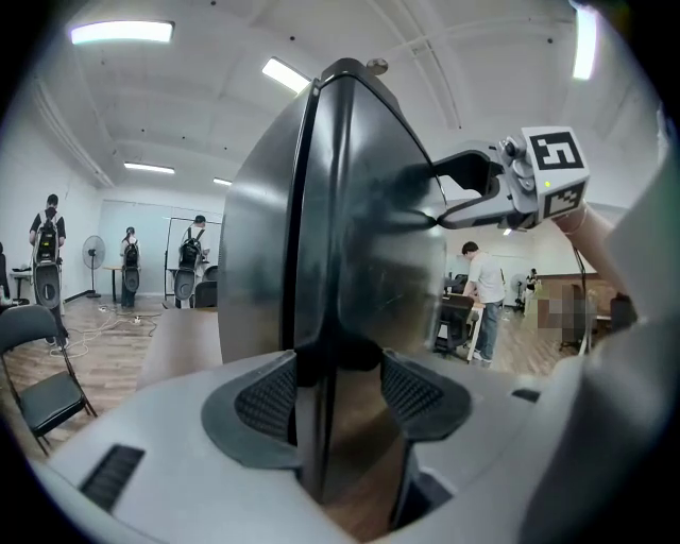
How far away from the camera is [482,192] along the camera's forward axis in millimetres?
180

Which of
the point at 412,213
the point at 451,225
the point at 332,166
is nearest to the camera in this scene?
the point at 332,166

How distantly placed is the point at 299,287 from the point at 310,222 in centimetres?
3.7

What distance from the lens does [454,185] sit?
2.005 meters

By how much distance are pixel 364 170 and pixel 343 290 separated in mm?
75

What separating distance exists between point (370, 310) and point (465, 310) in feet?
5.795

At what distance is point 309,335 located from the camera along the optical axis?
0.085m

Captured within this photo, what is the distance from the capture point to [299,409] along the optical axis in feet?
0.292

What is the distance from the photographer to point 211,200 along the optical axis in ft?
12.010

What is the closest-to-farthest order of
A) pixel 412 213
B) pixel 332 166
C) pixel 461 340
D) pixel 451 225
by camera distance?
pixel 332 166 < pixel 412 213 < pixel 451 225 < pixel 461 340

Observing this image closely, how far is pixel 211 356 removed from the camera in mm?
421

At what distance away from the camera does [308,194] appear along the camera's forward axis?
8.5 cm

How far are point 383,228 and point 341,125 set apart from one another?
71mm

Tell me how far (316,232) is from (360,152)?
5.9 cm

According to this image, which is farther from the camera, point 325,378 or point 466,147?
point 466,147

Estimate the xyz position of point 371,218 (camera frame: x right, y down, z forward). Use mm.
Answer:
(19, -34, 96)

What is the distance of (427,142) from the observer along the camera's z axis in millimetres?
2110

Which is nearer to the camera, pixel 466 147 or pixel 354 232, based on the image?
pixel 354 232

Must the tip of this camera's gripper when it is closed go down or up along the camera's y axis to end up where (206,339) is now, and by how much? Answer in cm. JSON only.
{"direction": "down", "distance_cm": 22.3}

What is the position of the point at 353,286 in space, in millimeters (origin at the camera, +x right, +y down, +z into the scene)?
(7, 8, 92)

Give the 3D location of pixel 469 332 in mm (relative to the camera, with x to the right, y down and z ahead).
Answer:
(1580, 738, 1600)

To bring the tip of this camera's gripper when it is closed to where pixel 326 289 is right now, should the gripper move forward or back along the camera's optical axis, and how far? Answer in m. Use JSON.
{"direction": "back", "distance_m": 0.028}

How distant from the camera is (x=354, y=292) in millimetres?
93

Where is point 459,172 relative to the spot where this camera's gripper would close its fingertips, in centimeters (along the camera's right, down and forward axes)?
(16.6, -19.9, 7.1)

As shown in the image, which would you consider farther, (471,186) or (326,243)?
(471,186)

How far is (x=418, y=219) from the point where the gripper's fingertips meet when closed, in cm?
11.9
